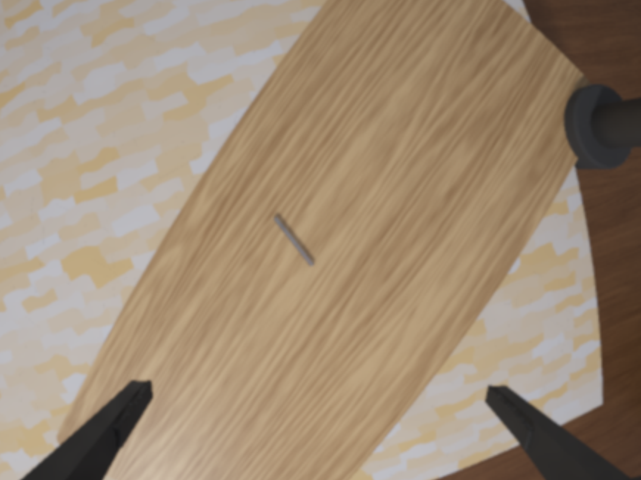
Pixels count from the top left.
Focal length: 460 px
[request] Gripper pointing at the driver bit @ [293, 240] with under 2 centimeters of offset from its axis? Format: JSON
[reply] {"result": true}
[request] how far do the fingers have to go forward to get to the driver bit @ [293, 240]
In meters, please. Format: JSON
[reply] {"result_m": 0.295}
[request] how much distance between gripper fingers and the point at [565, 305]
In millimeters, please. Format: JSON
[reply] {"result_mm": 429}
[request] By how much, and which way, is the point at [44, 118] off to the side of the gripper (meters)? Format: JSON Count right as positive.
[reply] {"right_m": -0.240}
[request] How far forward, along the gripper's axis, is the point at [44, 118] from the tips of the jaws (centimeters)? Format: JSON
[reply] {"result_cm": 29.2}
